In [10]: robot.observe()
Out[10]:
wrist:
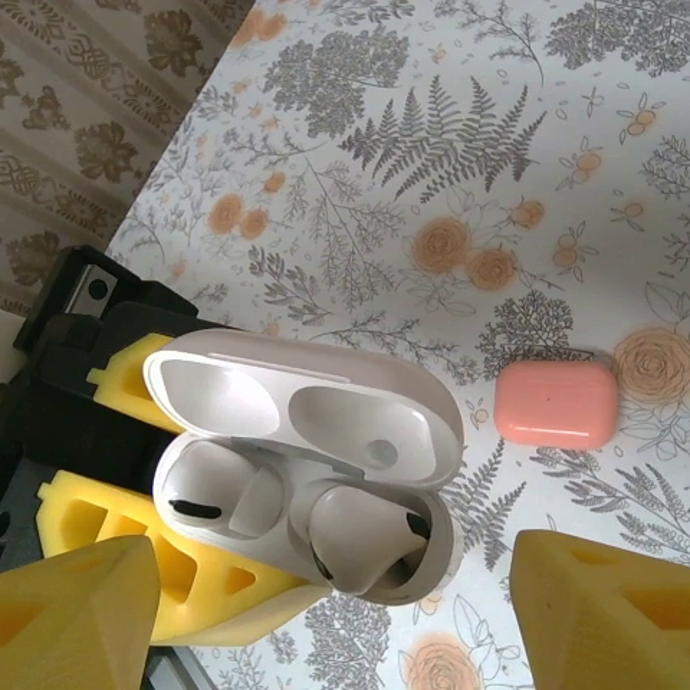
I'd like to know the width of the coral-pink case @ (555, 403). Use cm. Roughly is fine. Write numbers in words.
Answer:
Six centimetres.
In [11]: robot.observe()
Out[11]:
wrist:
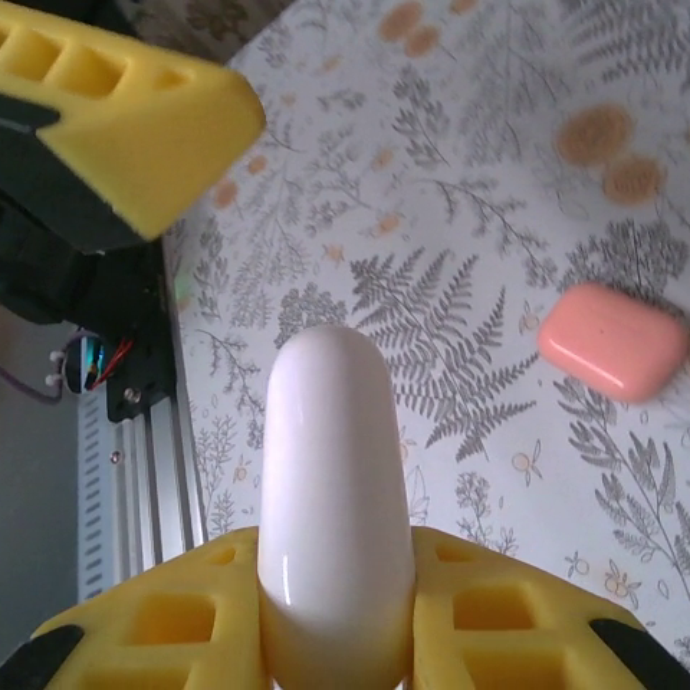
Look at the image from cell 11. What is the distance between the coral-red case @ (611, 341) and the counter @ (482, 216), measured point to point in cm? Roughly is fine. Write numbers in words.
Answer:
Twelve centimetres.
